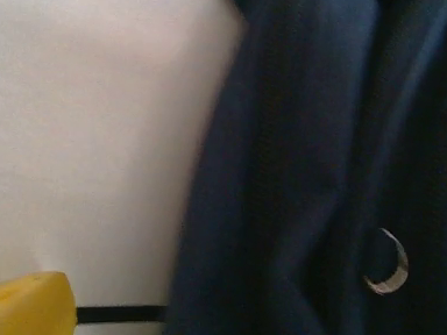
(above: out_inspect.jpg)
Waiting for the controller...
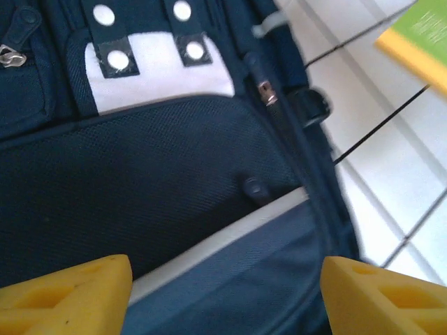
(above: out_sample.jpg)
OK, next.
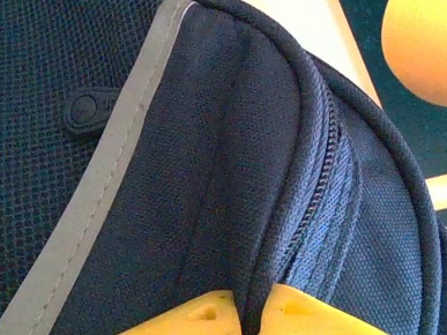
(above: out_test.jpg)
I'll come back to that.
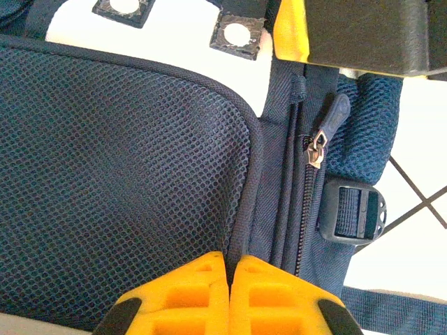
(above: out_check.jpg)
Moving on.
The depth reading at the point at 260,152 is 112mm.
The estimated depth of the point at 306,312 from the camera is 59mm.
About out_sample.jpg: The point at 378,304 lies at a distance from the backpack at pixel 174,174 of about 128mm.
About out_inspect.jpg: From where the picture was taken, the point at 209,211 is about 121mm away.
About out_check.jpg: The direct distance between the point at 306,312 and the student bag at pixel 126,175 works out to 87mm.
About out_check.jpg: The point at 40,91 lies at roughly 123mm from the camera.
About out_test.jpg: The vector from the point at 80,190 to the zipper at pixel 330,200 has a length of 65mm.
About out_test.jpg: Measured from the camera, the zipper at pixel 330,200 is 103mm away.
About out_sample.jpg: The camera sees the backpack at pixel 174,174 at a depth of 169mm.
